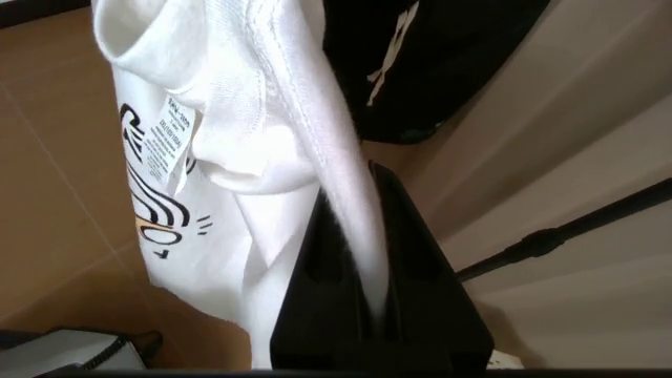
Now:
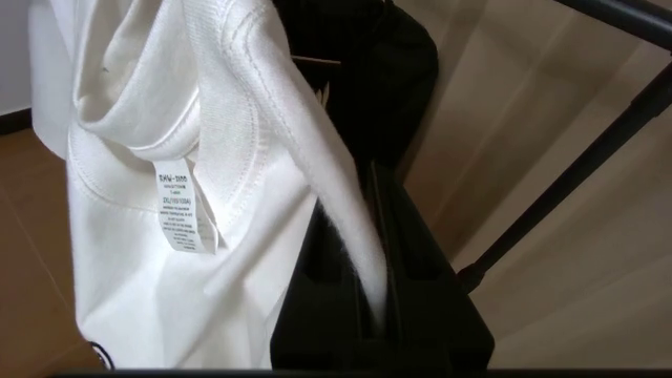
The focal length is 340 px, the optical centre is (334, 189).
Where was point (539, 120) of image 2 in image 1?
[648, 68]
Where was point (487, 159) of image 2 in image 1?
[562, 107]
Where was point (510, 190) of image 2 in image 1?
[581, 145]
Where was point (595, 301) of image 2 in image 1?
[641, 266]
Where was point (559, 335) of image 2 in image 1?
[586, 290]
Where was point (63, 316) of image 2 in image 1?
[87, 227]
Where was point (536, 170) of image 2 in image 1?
[622, 127]
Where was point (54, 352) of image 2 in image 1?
[83, 261]
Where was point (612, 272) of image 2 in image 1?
out of view
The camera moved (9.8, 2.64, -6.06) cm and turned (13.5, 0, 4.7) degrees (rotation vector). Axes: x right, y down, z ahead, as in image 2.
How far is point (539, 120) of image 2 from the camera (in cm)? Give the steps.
Match in image 1: (648, 68)
Lens distortion: small
Corrected for the turn = (648, 68) rotated by (-13.5, 0, -4.7) degrees = (622, 129)
Disparity in x = 622 - 539 = 83 px
Pixels from centre = 622 - 334 = 288 px
Depth = (focal length * move right - pixels from centre * move ahead) / disparity = (340 * 9.8 - 288 * (-6.06)) / 83 = (3332 - (-1745.28)) / 83 = 5077.28 / 83 = 61.2 cm
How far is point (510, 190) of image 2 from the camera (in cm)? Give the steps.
Match in image 1: (581, 145)
Lens distortion: small
Corrected for the turn = (581, 145) rotated by (-13.5, 0, -4.7) degrees = (578, 205)
Disparity in x = 578 - 510 = 68 px
Pixels from centre = 578 - 334 = 244 px
Depth = (focal length * move right - pixels from centre * move ahead) / disparity = (340 * 9.8 - 244 * (-6.06)) / 68 = (3332 - (-1478.64)) / 68 = 4810.64 / 68 = 70.7 cm
